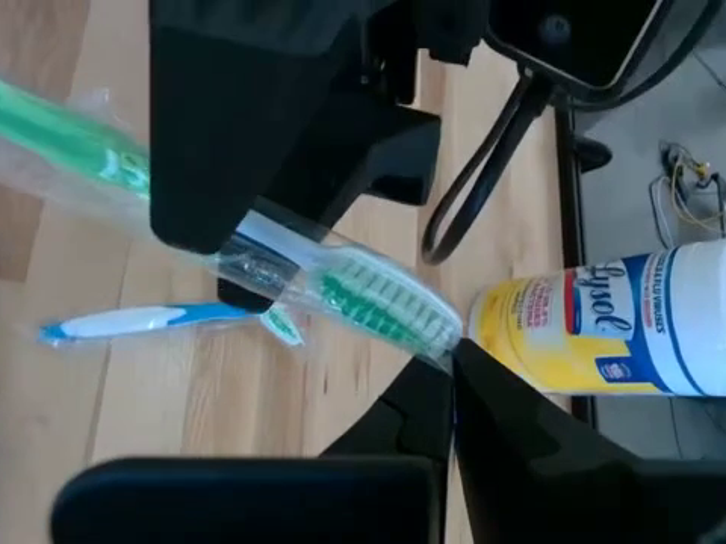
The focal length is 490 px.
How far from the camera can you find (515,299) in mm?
407

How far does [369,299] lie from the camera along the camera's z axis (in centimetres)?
10.3

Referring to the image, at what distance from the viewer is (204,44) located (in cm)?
8.2

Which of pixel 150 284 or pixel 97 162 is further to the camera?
pixel 150 284

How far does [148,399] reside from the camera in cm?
28.4

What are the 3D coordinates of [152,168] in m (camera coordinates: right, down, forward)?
(-0.035, -0.017, 0.086)

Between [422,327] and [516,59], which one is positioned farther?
[516,59]

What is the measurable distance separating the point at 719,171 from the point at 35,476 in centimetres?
424.5

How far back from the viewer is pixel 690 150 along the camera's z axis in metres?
3.11

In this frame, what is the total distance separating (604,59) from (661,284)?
22.8 cm

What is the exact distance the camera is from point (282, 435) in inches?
12.78

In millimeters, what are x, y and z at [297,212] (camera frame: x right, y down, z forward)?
(-15, -14, 118)

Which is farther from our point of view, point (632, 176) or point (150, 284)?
point (632, 176)

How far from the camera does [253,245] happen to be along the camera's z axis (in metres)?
0.11

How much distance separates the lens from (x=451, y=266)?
0.45 metres

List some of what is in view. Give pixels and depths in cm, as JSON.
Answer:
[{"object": "wrapped green toothbrush", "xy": [357, 290], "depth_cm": 10.3}]

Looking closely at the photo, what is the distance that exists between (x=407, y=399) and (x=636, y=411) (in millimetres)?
2579

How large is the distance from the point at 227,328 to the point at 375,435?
0.27 metres
